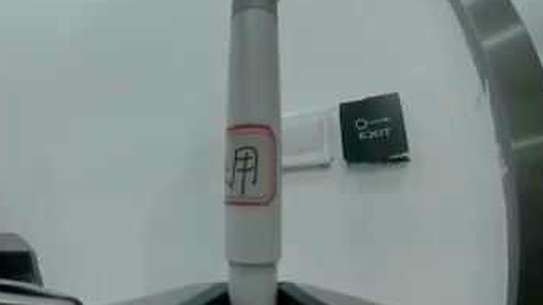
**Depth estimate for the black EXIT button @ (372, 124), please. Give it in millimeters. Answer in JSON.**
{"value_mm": 323}

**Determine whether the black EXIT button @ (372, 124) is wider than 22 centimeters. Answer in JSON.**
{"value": false}

